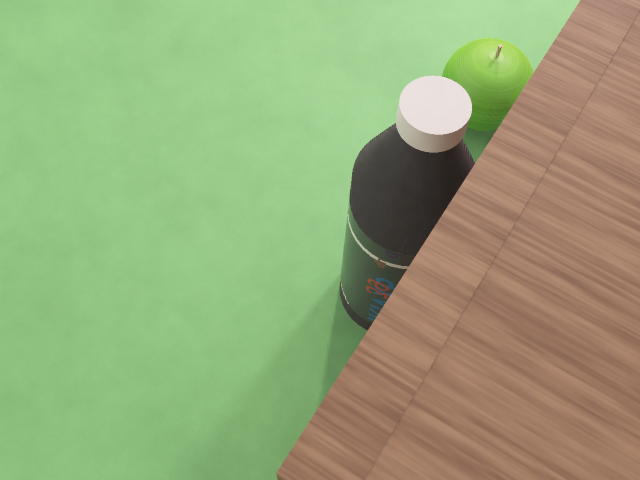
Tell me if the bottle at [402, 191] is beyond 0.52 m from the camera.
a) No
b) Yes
a
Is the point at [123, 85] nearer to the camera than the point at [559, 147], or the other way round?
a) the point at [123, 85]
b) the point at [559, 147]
b
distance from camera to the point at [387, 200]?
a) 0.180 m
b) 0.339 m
b
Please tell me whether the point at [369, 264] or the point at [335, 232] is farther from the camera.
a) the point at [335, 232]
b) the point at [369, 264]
a
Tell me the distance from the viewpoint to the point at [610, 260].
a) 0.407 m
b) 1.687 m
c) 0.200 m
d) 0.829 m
c
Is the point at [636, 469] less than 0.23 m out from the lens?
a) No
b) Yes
b
